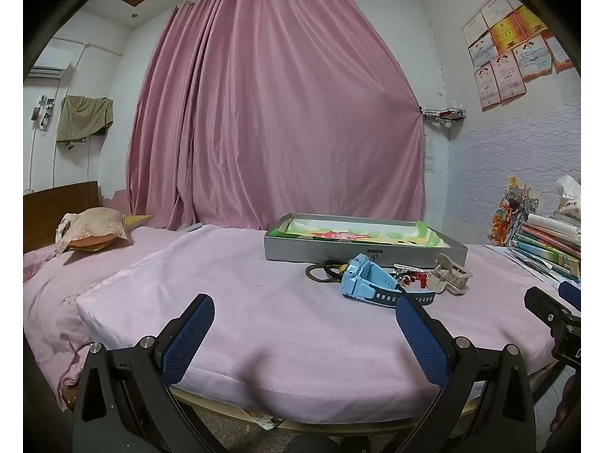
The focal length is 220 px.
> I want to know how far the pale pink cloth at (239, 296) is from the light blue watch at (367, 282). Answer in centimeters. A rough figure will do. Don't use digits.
thirteen centimetres
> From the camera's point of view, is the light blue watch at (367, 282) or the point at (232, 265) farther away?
the point at (232, 265)
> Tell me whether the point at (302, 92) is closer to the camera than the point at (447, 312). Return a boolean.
false
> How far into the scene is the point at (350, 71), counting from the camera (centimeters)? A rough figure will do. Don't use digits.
one hundred eight centimetres
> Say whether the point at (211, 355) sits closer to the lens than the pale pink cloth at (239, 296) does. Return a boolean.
true
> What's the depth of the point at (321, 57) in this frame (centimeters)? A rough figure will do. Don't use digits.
one hundred nine centimetres
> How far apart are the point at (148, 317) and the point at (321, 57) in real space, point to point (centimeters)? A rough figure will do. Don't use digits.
one hundred sixty-two centimetres
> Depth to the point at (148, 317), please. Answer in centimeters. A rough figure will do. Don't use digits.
fifteen centimetres
